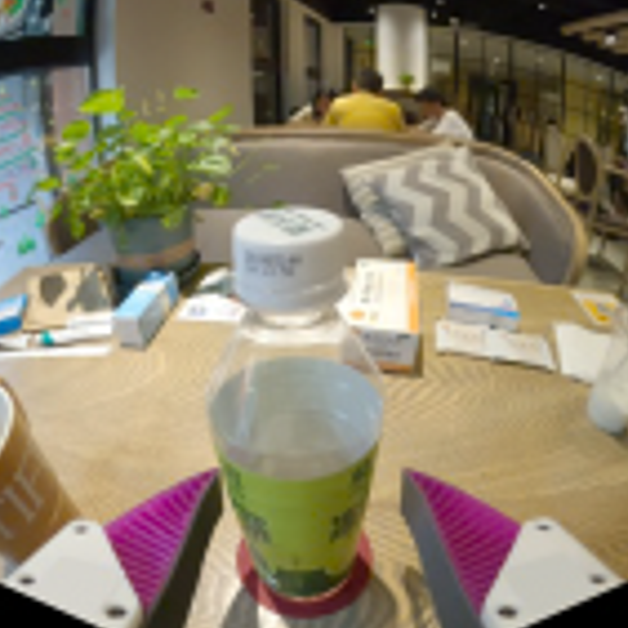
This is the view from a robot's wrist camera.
Guess how far the round wooden table at [483, 434] is from the lens. (in millimetres) Answer in a sentence.
Answer:
Relative to the camera, the round wooden table at [483, 434] sits at a depth of 309 mm.
what depth is the white lidded container at [287, 265] at
(in millimetres) Answer in a sentence.
Answer:
Along the camera's viewing axis, the white lidded container at [287, 265] is 94 mm out.
What depth does the camera see the spot at [380, 616] at? (in millimetres) Answer in a sentence.
Answer:
The spot at [380, 616] sits 180 mm from the camera.
Find which of the small carton at [385, 314] and the striped cushion at [429, 202] lies farther from the camera. Answer in a sentence.
Answer:
Between the small carton at [385, 314] and the striped cushion at [429, 202], the more distant from the lens is the striped cushion.
What depth would a depth sensor at the camera report for the potted plant at [126, 167]? (in millimetres) Answer in a sentence.
Answer:
As far as I can tell, the potted plant at [126, 167] is 426 mm from the camera.
What distance is the spot at [469, 113] from the camera at? (in millimetres) Answer in a sentence.
Answer:
The z-distance from the camera to the spot at [469, 113] is 5095 mm.
What is the distance between the camera and the spot at [11, 452]? (in millimetres) Answer in a sentence.
Answer:
The scene depth at the spot at [11, 452] is 141 mm.
How far from the small carton at [385, 314] is the striped cushion at [429, 202]? (in millimetres) Answer in a sentence.
Answer:
The distance of the striped cushion at [429, 202] from the small carton at [385, 314] is about 878 mm.
